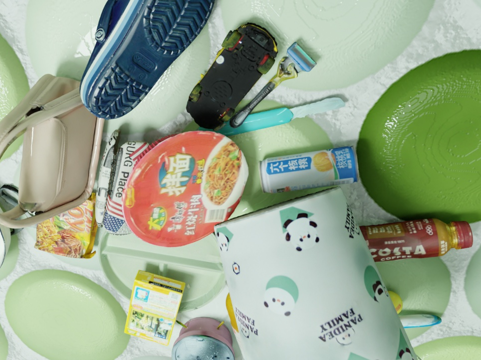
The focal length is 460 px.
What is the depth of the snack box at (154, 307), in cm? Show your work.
Opposite edges: (161, 276), (144, 339)
True size: about 11.7 cm
Apparent size = sqrt((161 - 144)^2 + (339 - 276)^2) = 65 px
Depth = focal length * true size / apparent size = 460 * 11.7 / 65 = 82.8 cm
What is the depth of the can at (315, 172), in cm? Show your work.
Opposite edges: (260, 177), (357, 163)
True size: about 14.1 cm
Apparent size = sqrt((357 - 260)^2 + (177 - 163)^2) = 98 px
Depth = focal length * true size / apparent size = 460 * 14.1 / 98 = 66.2 cm
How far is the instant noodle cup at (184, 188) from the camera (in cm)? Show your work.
Opposite edges: (124, 188), (245, 187)
True size: about 17.6 cm
Apparent size = sqrt((245 - 124)^2 + (188 - 187)^2) = 121 px
Depth = focal length * true size / apparent size = 460 * 17.6 / 121 = 66.9 cm
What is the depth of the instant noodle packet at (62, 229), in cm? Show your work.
Opposite edges: (92, 193), (92, 256)
True size: about 10.7 cm
Apparent size = 256 - 193 = 63 px
Depth = focal length * true size / apparent size = 460 * 10.7 / 63 = 78.1 cm
